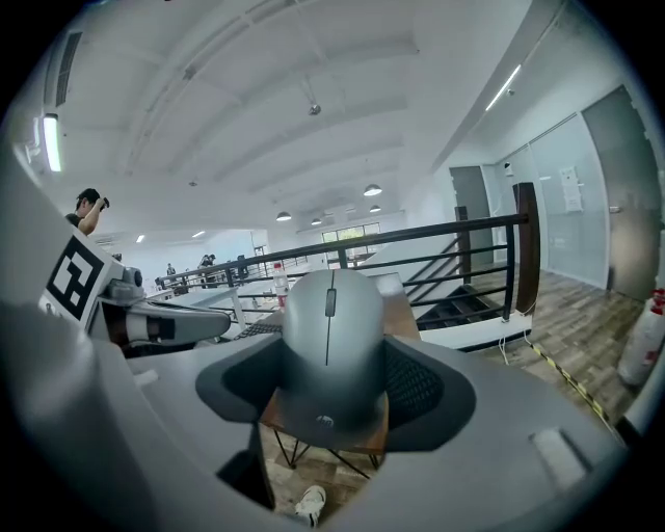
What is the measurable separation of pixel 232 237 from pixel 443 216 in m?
7.62

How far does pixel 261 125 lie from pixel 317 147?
1.53 meters

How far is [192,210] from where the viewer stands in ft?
14.14

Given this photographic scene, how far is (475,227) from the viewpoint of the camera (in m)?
0.90

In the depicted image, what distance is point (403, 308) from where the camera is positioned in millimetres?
527

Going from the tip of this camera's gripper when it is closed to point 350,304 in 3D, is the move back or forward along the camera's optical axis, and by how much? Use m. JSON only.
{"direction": "back", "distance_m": 0.023}

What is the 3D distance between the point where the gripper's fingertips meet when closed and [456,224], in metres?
1.26

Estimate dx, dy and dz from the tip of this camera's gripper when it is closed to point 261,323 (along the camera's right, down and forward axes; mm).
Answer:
(-264, 179, 443)

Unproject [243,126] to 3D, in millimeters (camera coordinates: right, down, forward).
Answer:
(-1819, -2802, 2360)

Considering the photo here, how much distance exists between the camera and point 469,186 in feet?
8.74

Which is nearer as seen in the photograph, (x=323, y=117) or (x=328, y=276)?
(x=328, y=276)

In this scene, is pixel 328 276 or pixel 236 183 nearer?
pixel 328 276

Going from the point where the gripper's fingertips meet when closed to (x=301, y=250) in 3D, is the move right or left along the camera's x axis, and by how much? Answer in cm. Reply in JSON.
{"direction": "left", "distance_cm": 24.9}

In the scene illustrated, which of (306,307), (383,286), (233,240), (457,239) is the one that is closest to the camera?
(306,307)

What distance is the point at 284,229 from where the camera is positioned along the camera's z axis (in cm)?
713.1

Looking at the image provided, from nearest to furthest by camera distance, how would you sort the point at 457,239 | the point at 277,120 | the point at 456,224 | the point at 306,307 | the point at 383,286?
the point at 306,307, the point at 383,286, the point at 456,224, the point at 457,239, the point at 277,120

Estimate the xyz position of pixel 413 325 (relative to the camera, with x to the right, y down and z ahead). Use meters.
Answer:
(0.232, 0.181, 0.407)

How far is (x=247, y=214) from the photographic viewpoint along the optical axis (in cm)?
579.5

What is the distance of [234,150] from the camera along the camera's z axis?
9.718 ft

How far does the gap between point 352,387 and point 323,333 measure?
3.4cm

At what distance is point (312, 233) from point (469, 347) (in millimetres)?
7661

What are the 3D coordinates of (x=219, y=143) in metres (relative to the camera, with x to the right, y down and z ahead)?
(-2.545, -2.689, 2.590)

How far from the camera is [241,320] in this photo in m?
1.51

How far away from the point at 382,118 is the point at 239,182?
177.46 inches

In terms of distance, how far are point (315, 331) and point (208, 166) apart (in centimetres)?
522.2

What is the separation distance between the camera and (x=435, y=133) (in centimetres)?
174.2

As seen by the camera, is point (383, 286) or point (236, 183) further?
point (236, 183)
